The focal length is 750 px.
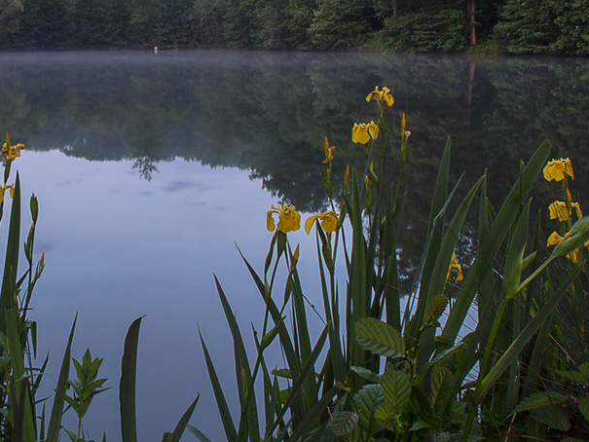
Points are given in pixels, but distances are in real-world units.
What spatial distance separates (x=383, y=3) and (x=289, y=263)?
3444 cm

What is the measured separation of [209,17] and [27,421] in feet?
155

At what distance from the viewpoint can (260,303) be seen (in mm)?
3269

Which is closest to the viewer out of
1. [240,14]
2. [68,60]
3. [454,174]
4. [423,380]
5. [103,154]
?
[423,380]

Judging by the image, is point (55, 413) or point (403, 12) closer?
point (55, 413)

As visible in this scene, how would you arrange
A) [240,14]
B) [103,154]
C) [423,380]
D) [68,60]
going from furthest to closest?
[240,14], [68,60], [103,154], [423,380]

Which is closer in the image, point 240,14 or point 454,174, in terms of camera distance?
point 454,174

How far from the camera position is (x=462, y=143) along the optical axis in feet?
25.8

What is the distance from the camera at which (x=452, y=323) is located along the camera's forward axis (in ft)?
4.57

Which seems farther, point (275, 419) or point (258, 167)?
point (258, 167)

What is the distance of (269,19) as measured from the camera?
40359mm

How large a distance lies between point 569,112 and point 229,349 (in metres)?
8.52

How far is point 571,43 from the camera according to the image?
1088 inches

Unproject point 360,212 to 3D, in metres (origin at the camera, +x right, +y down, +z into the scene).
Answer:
(0.12, -0.02, 1.61)

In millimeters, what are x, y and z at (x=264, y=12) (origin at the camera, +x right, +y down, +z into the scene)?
(-1733, -11376, 40575)

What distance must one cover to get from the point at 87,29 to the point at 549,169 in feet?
159

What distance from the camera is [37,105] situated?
1182 cm

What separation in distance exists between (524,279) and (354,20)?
3689 cm

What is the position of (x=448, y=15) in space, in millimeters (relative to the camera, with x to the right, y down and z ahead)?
(6034, -8555, 32467)

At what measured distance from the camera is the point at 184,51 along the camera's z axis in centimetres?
4514

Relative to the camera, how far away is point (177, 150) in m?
7.75

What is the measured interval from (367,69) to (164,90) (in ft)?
25.6

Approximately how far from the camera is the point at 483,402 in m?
1.51
